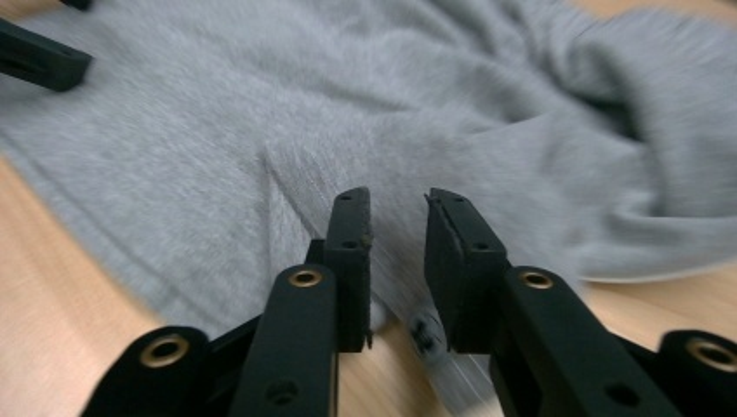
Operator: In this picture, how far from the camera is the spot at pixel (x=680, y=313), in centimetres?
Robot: Approximately 16.7 centimetres.
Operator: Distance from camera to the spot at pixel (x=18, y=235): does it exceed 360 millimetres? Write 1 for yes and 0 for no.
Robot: 0
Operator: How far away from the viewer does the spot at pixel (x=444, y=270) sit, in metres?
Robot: Approximately 0.087 metres.
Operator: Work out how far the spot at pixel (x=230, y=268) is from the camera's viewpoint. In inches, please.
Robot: Approximately 6.1 inches.
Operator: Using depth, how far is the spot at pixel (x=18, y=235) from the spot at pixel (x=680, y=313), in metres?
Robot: Approximately 0.284 metres.
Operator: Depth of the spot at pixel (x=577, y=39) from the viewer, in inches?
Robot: Approximately 8.8 inches.
